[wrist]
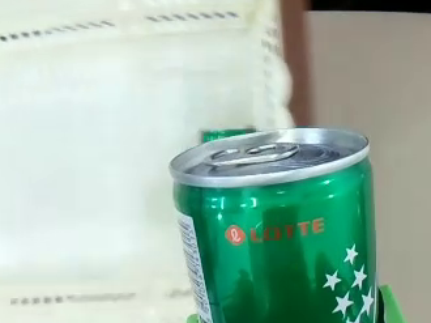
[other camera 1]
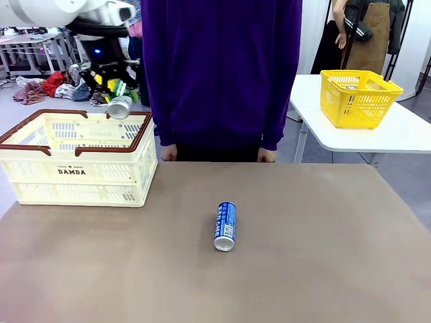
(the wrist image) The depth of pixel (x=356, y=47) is 17.9 inches.
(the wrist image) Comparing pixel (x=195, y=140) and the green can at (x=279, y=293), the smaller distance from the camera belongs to the green can at (x=279, y=293).
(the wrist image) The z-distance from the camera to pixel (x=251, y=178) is 3.9 inches.
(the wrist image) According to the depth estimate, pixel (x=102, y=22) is 15.3 inches from the camera.
